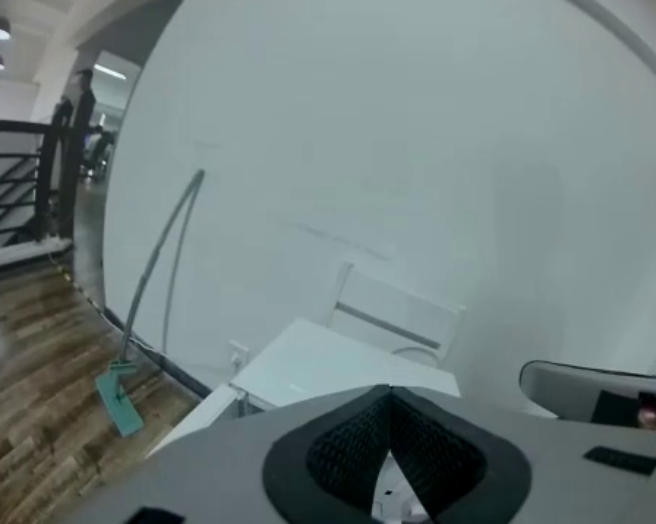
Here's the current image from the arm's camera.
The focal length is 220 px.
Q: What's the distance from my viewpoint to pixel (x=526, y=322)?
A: Approx. 44.3 cm.
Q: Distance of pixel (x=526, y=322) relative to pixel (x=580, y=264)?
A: Approx. 24.5 cm.
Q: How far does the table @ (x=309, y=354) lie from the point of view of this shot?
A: Approx. 43.7 cm.
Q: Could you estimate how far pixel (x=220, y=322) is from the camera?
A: Approx. 74.5 cm.
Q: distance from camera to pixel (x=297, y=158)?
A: Approx. 57.5 cm.
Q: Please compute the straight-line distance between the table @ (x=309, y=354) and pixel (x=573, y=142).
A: Approx. 87.3 cm.
